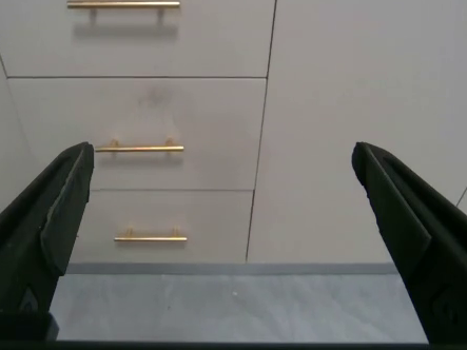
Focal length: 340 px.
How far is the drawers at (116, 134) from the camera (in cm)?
57.9
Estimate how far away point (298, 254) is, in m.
0.755
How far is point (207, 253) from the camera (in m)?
0.755
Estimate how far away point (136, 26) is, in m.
0.478
